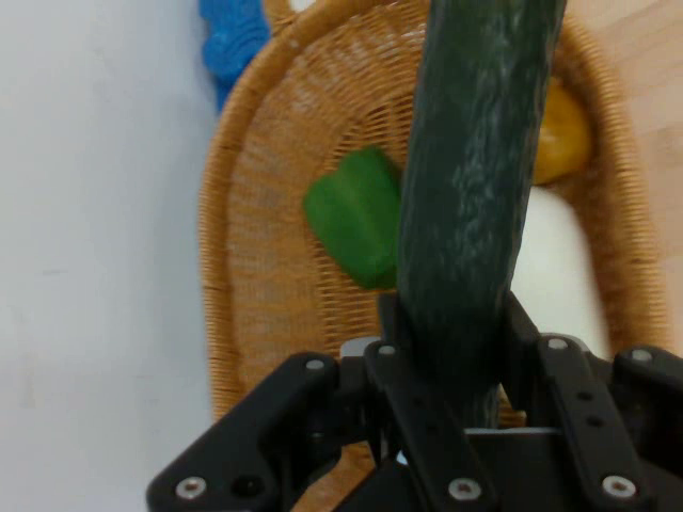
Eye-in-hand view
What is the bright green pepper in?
A wicker basket

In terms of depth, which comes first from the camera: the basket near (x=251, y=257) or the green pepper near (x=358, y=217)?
the green pepper

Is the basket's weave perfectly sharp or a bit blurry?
A bit blurry

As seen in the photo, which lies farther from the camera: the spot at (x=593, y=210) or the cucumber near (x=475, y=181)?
the spot at (x=593, y=210)

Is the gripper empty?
No, it's holding something

